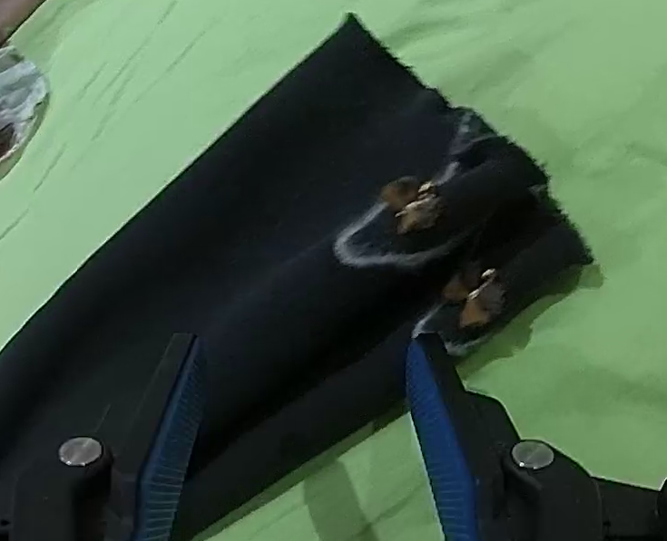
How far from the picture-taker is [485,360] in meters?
0.14

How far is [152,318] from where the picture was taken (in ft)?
0.62

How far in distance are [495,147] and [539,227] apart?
0.94 inches

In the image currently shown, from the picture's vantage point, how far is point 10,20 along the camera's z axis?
0.49 metres

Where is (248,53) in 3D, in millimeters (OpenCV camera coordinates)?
(-47, -121, 293)

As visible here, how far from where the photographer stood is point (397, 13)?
0.778 feet

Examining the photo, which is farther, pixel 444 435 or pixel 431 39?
pixel 431 39

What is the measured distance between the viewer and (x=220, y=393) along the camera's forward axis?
5.92 inches

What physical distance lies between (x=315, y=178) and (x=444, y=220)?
53 mm

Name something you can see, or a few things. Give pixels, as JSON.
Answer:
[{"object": "pants", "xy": [309, 240]}]

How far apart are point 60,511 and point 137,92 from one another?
0.34m

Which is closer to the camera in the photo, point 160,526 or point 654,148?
point 160,526

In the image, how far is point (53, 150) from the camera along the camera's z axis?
0.40 m

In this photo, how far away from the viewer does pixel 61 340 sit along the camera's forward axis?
198 millimetres

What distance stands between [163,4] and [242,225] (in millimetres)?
311

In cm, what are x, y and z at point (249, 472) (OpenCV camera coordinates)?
(-2.3, 5.8, 15.2)

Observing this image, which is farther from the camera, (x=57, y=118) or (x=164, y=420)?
(x=57, y=118)

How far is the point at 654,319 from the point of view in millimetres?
119
